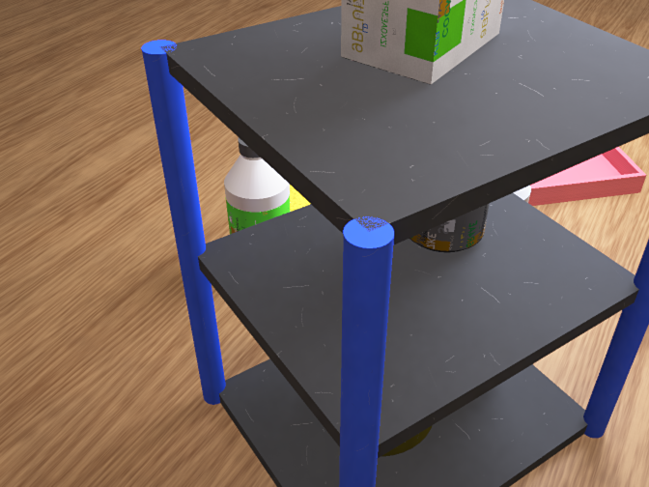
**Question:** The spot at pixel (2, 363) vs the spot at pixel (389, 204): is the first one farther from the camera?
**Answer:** yes

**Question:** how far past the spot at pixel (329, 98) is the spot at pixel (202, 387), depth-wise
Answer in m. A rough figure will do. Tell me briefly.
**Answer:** Around 0.25 metres deeper.

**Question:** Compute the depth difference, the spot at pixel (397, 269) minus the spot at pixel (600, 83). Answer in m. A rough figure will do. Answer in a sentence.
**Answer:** The spot at pixel (397, 269) is 0.12 metres farther back.

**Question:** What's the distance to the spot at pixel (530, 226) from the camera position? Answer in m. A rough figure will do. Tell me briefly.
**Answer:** Approximately 0.56 metres.

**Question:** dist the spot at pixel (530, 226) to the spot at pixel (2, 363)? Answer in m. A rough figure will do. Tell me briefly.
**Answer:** Somewhere around 0.50 metres.

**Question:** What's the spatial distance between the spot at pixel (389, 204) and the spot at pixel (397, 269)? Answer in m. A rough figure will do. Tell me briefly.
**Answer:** Roughly 0.21 metres.

